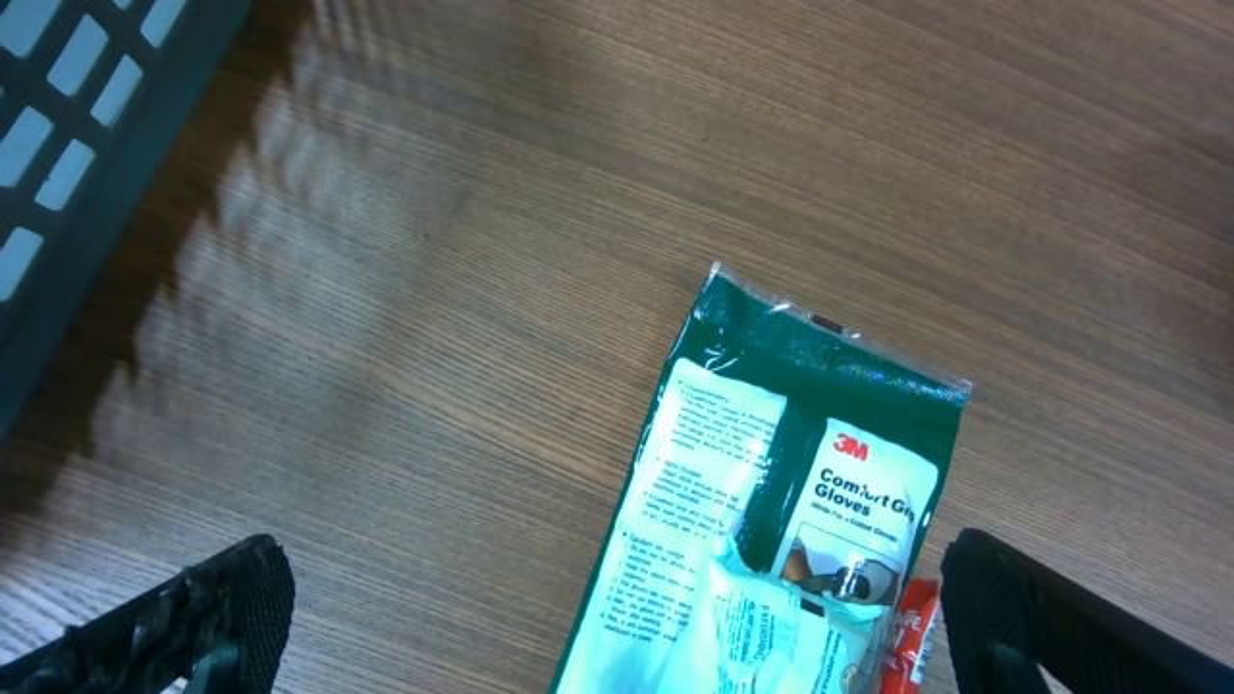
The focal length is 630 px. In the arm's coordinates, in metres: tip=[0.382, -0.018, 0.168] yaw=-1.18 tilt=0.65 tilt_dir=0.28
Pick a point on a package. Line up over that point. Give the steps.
Package: pixel (795, 452)
Going straight down, the gripper lands at: (579, 505)
Gap right in the picture ≈ 0.092 m
Gap up in the picture ≈ 0.024 m
Picture right, in the arm's axes = (cos(yaw), sin(yaw)) = (cos(-1.18), sin(-1.18)) = (0.381, -0.925)
Picture up, in the arm's axes = (-sin(yaw), cos(yaw)) = (0.925, 0.381)
Move = gap right × picture right + gap up × picture up = 0.092 × (0.381, -0.925) + 0.024 × (0.925, 0.381) = (0.057, -0.076) m
New position = tip + move = (0.382, -0.018) + (0.057, -0.076) = (0.439, -0.094) m
Length of the move = √(0.057² + (-0.076)²) = 0.095 m
Already lined up (within 0.02 m)? 0.095 ≥ 0.02, so no
